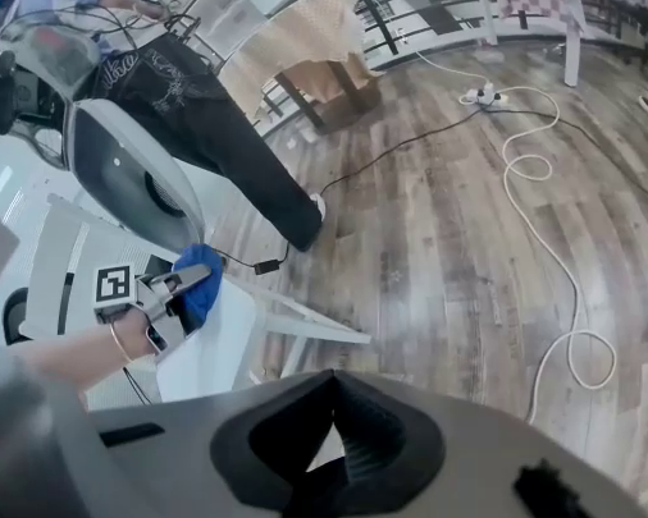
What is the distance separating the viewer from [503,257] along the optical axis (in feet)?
1.39

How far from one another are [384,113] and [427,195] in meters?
0.74

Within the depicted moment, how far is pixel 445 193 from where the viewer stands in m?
0.60

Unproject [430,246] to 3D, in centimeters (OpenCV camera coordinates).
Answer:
(34.4, -4.6, 57.0)

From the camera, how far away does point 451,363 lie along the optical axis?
40.8 centimetres

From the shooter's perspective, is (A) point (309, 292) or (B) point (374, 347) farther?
(A) point (309, 292)

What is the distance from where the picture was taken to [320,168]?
3.632ft

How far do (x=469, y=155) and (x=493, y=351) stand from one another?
2.300 ft

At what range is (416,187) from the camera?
0.68 metres

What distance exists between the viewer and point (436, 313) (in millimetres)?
486

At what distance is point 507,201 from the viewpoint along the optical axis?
18.17 inches

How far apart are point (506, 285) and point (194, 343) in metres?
0.77

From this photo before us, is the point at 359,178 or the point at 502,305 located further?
the point at 359,178

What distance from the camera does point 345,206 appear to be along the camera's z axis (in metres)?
0.86

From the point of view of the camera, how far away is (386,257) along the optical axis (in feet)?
2.13

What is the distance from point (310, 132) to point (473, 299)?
1.60 m

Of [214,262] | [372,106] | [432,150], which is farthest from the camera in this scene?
[372,106]

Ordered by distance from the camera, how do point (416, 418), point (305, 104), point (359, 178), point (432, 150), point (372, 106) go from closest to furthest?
1. point (416, 418)
2. point (432, 150)
3. point (359, 178)
4. point (372, 106)
5. point (305, 104)

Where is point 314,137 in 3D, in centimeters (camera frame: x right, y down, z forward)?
(-8.2, -92.5, 135.1)

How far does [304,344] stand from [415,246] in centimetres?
51.2

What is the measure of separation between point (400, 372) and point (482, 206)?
59.1 cm

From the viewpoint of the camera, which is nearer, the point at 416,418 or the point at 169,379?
the point at 416,418

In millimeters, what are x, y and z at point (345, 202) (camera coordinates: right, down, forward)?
(95, -260, 870)
